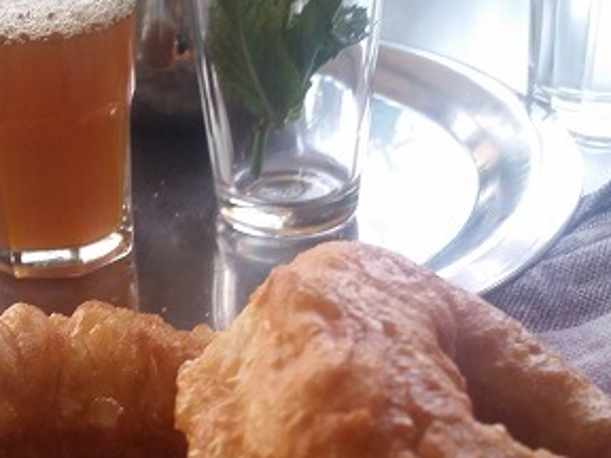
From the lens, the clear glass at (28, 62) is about 45.8 cm away.
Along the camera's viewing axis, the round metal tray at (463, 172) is 52.3 cm out.
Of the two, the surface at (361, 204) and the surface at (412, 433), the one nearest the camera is the surface at (412, 433).
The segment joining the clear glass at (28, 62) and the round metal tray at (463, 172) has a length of 13.2 cm.
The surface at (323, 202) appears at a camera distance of 48.9 cm.
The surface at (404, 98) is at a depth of 57.1 cm.
